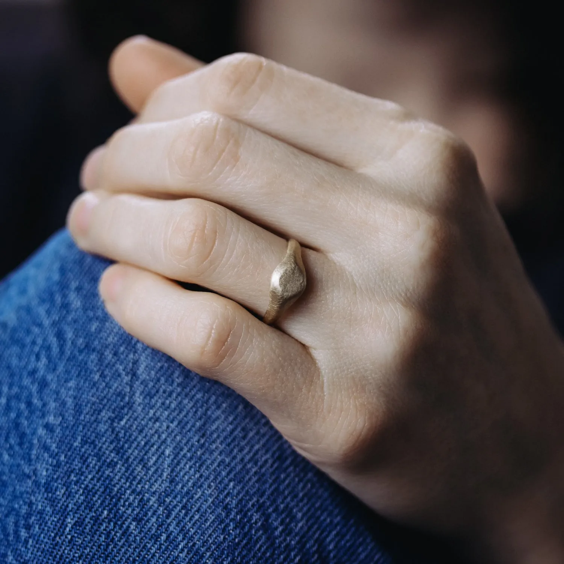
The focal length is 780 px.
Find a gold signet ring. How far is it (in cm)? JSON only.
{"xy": [286, 282], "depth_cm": 17.5}
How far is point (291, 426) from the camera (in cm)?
18.1
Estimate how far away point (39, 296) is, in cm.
20.8
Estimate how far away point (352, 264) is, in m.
0.185
